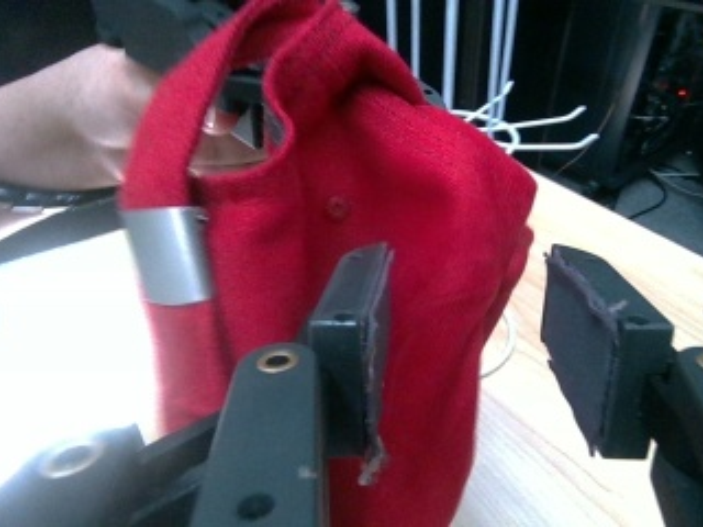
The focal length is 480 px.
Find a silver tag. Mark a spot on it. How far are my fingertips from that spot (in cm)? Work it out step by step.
Where the fingertips would meet: pixel (458, 290), depth ~ 11.2 cm
Silver tag: pixel (170, 255), depth ~ 12.2 cm
Ahead = object depth - fingertip depth = 12.2 - 11.2 = 1.0 cm
Right of the fingertips ~ -7.3 cm
Down from the fingertips ~ -0.8 cm
Straight-line distance = sqrt(ahead**2 + right**2 + down**2) = sqrt(1.0**2 + (-7.3)**2 + (-0.8)**2) = 7.4 cm
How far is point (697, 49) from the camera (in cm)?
180.7
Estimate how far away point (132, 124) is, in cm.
19.8
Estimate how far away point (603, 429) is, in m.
0.080
